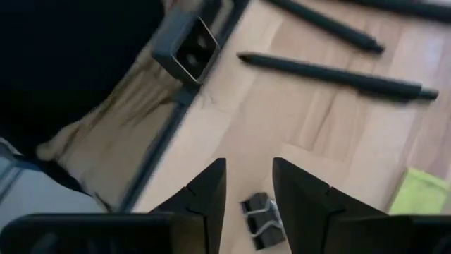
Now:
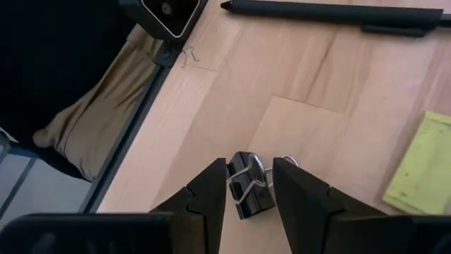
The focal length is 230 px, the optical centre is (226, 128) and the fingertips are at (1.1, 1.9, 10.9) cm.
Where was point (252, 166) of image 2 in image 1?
[269, 209]
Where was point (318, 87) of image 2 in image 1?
[322, 137]
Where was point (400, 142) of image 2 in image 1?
[388, 192]
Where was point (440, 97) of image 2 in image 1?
[419, 156]
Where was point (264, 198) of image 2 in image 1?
[277, 234]
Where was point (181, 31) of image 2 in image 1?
[200, 74]
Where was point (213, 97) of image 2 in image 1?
[229, 138]
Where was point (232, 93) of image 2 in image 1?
[247, 136]
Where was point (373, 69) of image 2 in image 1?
[367, 126]
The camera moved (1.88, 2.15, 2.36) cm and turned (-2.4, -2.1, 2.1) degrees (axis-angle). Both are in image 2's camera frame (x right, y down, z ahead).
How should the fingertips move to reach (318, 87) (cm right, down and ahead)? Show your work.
In image 1: (322, 137)
Lens distortion: small
Corrected for the turn = (322, 137) rotated by (2.4, 2.1, -2.1) degrees = (332, 124)
Parallax in y = 124 - 87 = 37 px
Pixels from centre = 124 - 128 = -4 px
Depth = (focal length * move down - pixels from centre * move ahead) / parallax = (230 * 2.15 - (-4) * 2.36) / 37 = (494.5 - (-9.44)) / 37 = 503.94 / 37 = 13.6 cm
Right of the camera = (x - centre x) * depth / focal length = (318 - 226) * 13.6 / 230 = 5.4 cm
Down from the camera = (y - centre y) * depth / focal length = (87 - 128) * 13.6 / 230 = -2.4 cm
From the fingertips = (right, down, depth) - fingertips = (5.4, -2.4, 13.6) - (1.1, 1.9, 10.9) = (4.3, -4.3, 2.7) cm
If I closed now, would that point be between the fingertips? no
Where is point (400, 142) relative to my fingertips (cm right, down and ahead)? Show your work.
In image 1: (388, 192)
Lens distortion: small
Corrected for the turn = (388, 192) rotated by (2.4, 2.1, -2.1) degrees = (401, 177)
Parallax in y = 177 - 142 = 35 px
Pixels from centre = 177 - 128 = 49 px
Depth = (focal length * move down - pixels from centre * move ahead) / parallax = (230 * 2.15 - 49 * 2.36) / 35 = (494.5 - 115.64) / 35 = 378.86 / 35 = 10.8 cm
Right of the camera = (x - centre x) * depth / focal length = (400 - 226) * 10.8 / 230 = 8.2 cm
Down from the camera = (y - centre y) * depth / focal length = (142 - 128) * 10.8 / 230 = 0.7 cm
From the fingertips = (right, down, depth) - fingertips = (8.2, 0.7, 10.8) - (1.1, 1.9, 10.9) = (7.1, -1.2, -0.1) cm
If I closed now, would that point be between the fingertips? no
